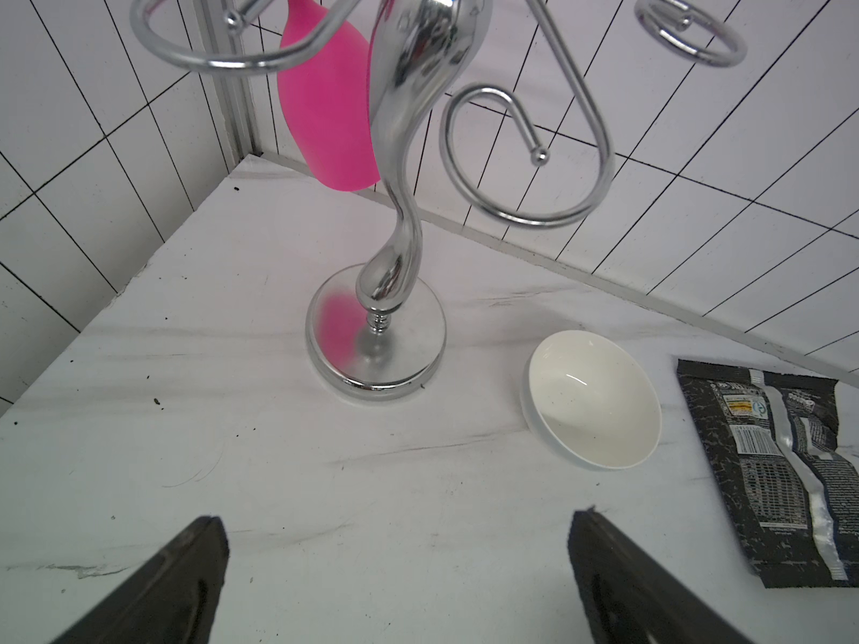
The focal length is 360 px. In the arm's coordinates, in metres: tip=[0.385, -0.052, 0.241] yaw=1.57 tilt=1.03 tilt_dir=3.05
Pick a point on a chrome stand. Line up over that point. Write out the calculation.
Chrome stand: at (375, 339)
Spot straight below the gripper: (343, 549)
Gap right in the image ≈ 0.021 m
Gap up in the image ≈ 0.171 m
Image right, in the arm's axes = (cos(yaw), sin(yaw)) = (cos(1.57), sin(1.57)) = (0.001, 1.000)
Image up, in the arm's axes = (-sin(yaw), cos(yaw)) = (-1.000, 0.001)
Move = gap right · image right + gap up · image up = 0.021 · (0.001, 1.000) + 0.171 · (-1.000, 0.001) = (-0.171, 0.021) m
New position = tip + move = (0.385, -0.052) + (-0.171, 0.021) = (0.214, -0.031) m
Distance to move = √((-0.171)² + 0.021²) = 0.172 m
Lined up to begin with (within 0.02 m)? 0.172 ≥ 0.02, so no
